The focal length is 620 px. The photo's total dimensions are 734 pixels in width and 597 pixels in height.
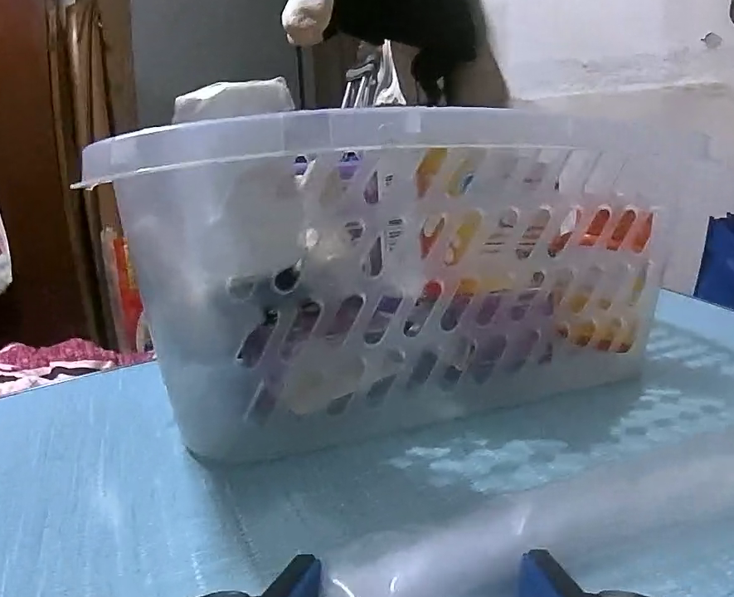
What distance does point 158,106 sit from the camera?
8.218ft

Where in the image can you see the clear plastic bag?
[587, 504]

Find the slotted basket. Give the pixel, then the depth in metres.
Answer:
(388, 271), 0.231 metres

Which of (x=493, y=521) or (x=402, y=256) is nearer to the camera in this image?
(x=493, y=521)

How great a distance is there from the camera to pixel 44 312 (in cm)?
219.0

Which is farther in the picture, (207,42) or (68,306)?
(207,42)

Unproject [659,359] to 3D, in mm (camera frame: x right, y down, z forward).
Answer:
(166, 30, 323)

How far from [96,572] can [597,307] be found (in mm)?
237

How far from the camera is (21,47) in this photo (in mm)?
1963

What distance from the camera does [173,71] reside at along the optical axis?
8.198ft

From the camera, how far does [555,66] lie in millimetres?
1193

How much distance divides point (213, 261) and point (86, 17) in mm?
2850

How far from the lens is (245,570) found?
17.2cm

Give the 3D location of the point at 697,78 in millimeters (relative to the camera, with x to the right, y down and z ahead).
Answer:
(518, -386, 863)

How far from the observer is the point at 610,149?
23.8cm

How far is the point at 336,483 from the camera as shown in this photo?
0.22 metres

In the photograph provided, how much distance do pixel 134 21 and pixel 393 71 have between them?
1.50 meters

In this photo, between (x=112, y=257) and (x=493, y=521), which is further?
(x=112, y=257)

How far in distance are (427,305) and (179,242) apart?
0.323 feet

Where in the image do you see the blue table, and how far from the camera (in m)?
[7,504], 0.218 m
